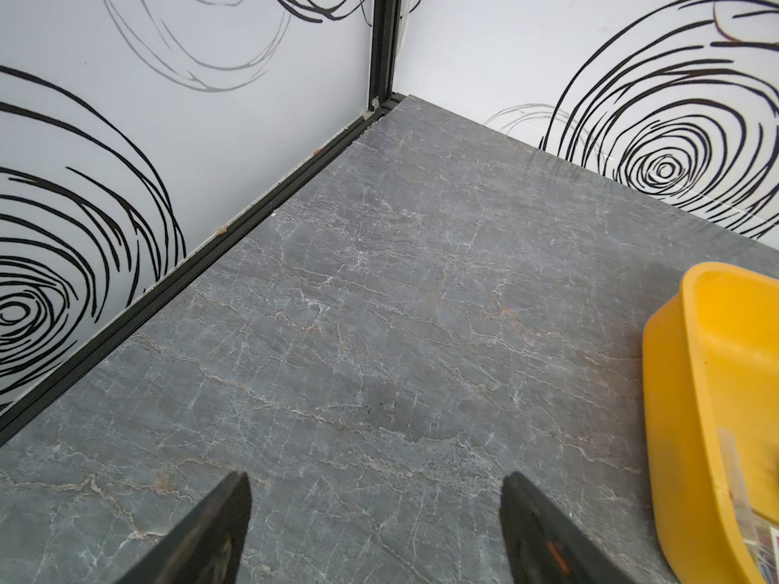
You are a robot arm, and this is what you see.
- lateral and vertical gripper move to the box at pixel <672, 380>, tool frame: 213 millimetres to the right / 69 millimetres down
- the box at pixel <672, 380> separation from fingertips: 255 millimetres
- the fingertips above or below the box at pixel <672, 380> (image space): below
